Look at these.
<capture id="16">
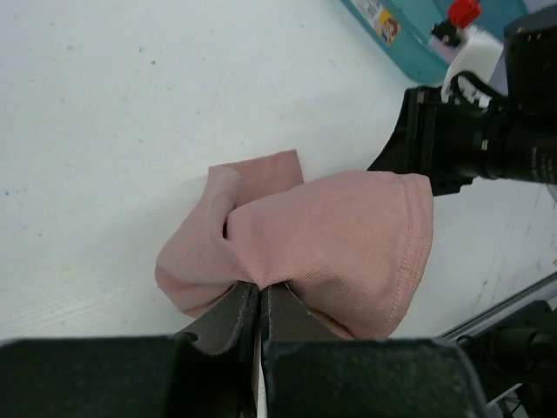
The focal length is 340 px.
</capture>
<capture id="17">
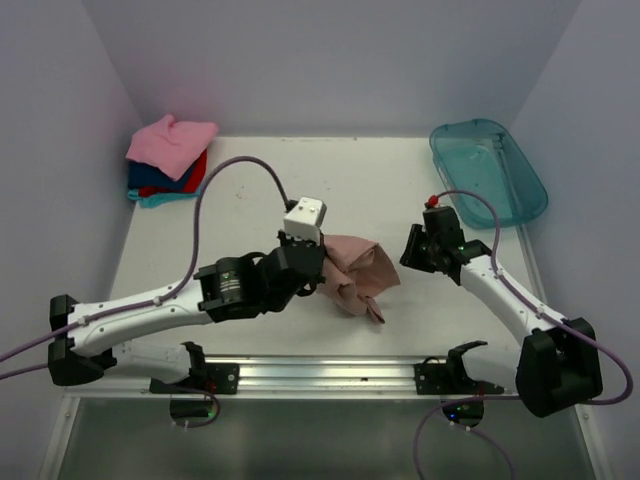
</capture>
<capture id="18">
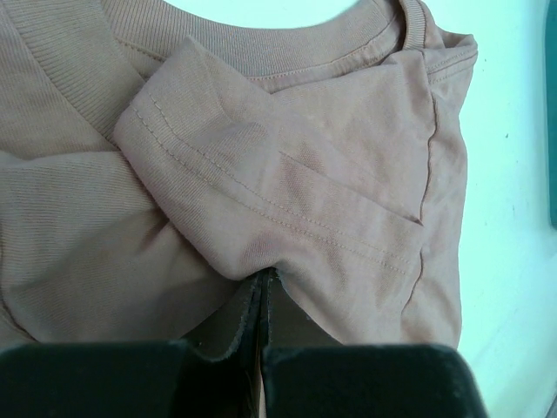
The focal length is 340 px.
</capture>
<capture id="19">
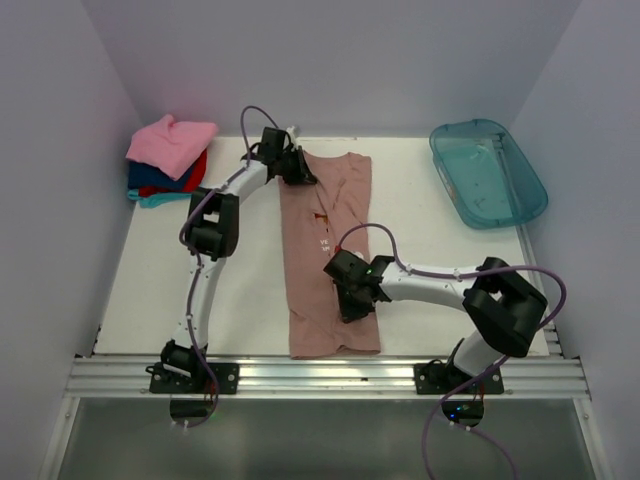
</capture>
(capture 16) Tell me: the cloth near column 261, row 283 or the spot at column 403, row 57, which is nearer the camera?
cloth near column 261, row 283
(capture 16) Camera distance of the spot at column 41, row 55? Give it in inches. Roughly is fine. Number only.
17
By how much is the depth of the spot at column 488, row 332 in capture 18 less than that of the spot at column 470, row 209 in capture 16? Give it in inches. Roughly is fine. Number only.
6
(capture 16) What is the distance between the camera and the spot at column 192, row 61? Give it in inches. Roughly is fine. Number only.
19
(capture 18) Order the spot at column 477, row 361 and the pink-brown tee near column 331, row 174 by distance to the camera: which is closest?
pink-brown tee near column 331, row 174
